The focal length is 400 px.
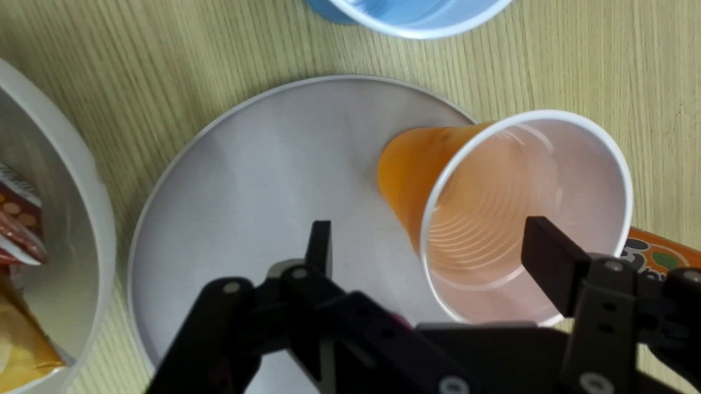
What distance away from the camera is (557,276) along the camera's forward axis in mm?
137

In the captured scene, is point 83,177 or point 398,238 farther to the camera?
point 398,238

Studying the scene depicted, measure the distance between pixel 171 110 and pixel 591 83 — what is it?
277 millimetres

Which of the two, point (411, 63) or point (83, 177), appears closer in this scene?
point (83, 177)

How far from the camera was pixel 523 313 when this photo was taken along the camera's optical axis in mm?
172

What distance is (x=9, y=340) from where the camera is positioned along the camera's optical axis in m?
0.15

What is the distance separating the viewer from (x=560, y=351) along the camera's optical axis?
0.290 feet

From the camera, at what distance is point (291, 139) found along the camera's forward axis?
242 mm

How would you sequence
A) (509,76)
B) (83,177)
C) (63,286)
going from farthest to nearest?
(509,76)
(63,286)
(83,177)

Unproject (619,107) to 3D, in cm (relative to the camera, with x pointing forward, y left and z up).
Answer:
(29.4, -19.4, 6.5)

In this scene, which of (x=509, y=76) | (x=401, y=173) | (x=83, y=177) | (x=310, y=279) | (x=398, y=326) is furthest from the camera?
(x=509, y=76)

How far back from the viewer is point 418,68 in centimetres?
25.1

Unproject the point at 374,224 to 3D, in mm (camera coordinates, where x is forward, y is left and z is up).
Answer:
(271, -14, -19)

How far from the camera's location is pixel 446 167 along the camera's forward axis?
0.474 feet

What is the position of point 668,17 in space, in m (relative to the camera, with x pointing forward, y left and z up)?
(0.283, -0.222, 0.127)

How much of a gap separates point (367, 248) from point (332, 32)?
140 millimetres

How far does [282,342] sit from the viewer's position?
11.8 centimetres

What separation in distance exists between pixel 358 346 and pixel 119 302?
0.22 metres

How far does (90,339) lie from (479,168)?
0.680ft

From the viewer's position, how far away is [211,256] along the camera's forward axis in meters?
0.25

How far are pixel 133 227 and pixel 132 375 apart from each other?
0.10 metres

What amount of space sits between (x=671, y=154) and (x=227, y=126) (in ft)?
1.10

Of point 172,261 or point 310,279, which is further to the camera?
point 172,261
